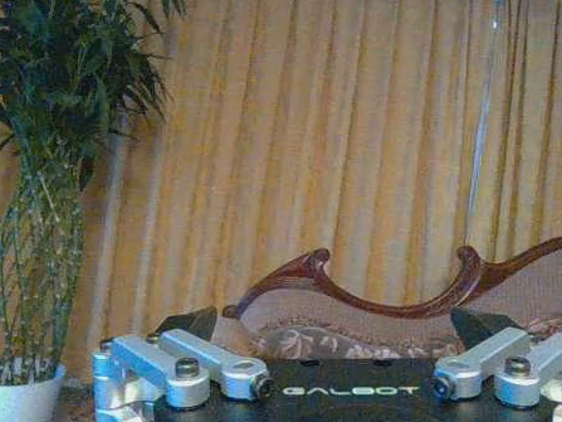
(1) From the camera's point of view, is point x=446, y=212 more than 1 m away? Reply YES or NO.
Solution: YES
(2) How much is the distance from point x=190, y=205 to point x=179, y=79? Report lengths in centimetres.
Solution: roughly 61.6 cm
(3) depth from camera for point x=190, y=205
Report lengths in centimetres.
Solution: roughly 242.8 cm
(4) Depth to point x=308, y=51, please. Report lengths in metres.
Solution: roughly 2.391 m
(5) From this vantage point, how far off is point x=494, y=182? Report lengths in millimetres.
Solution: roughly 2312 mm
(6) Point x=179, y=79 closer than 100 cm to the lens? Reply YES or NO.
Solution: NO
